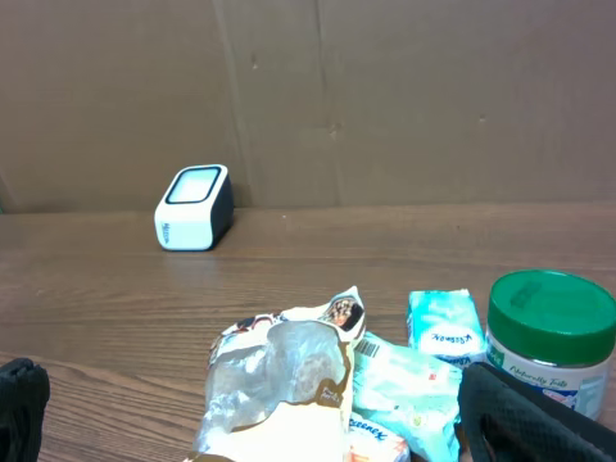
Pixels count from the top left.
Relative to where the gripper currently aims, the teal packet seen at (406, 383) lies 10.1 cm right and 14.7 cm down.
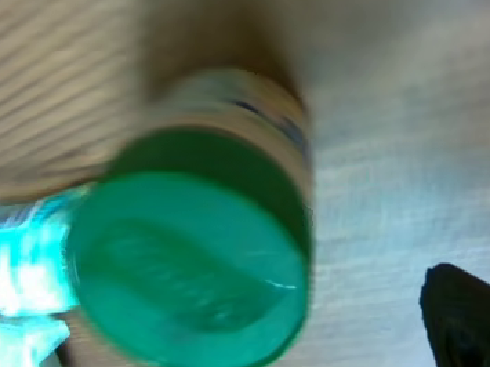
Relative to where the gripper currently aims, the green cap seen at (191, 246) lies 0.4 cm left and 0.1 cm up.
